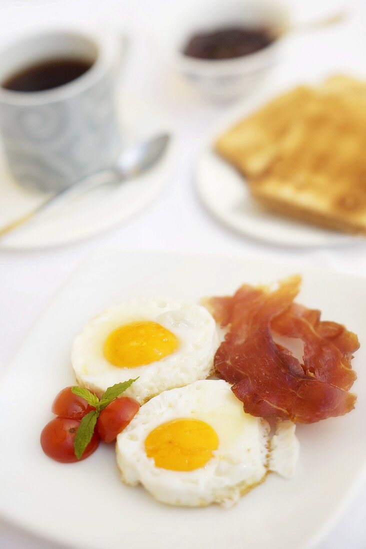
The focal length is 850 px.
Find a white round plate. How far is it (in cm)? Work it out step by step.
Position in the image: (239, 200)
Opposite edges: (206, 137), (299, 246)
Apparent span = sqrt((299 - 206)**2 + (246 - 137)**2) = 143 px
Actual span ~ 10.4 cm
Depth = focal length * actual span / apparent span = 850 * 10.4 / 143 = 61.8 cm
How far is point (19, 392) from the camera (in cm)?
46.5
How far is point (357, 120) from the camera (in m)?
0.631
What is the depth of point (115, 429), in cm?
43.9
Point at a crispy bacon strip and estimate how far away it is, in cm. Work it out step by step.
Position in the image: (276, 363)
Opposite edges: (212, 298), (345, 412)
Apparent span = sqrt((345 - 212)**2 + (412 - 298)**2) = 175 px
Actual span ~ 9.4 cm
Depth = focal length * actual span / apparent span = 850 * 9.4 / 175 = 45.7 cm
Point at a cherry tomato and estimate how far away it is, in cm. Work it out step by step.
Position in the image: (64, 440)
Opposite edges: (41, 432), (94, 450)
Apparent span = sqrt((94 - 41)**2 + (450 - 432)**2) = 56 px
Actual span ~ 2.9 cm
Depth = focal length * actual span / apparent span = 850 * 2.9 / 56 = 44.0 cm
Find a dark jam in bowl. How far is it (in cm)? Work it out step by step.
Position in the image: (228, 43)
Opposite edges: (184, 49), (274, 37)
Apparent span = sqrt((274 - 184)**2 + (49 - 37)**2) = 91 px
Actual span ~ 7.5 cm
Depth = focal length * actual span / apparent span = 850 * 7.5 / 91 = 70.1 cm
